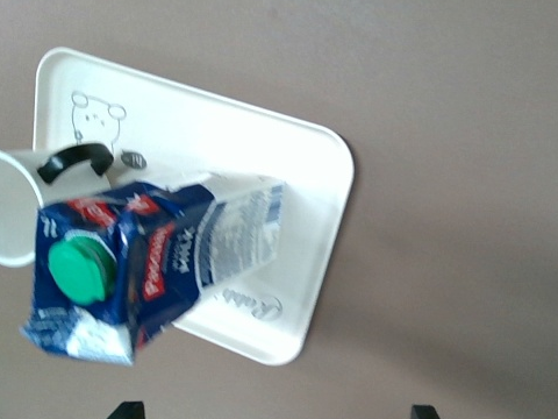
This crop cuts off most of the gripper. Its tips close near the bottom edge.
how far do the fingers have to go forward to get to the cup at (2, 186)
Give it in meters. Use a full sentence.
For the fingertips to be even with the cup at (2, 186), the arm must advance 0.244 m.

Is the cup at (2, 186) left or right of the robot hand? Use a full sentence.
The cup at (2, 186) lies to the gripper's left.

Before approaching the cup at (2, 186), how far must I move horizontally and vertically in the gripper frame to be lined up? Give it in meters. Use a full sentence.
The sideways and vertical offset from the gripper's axis to the cup at (2, 186) is 0.260 m left and 0.090 m up.

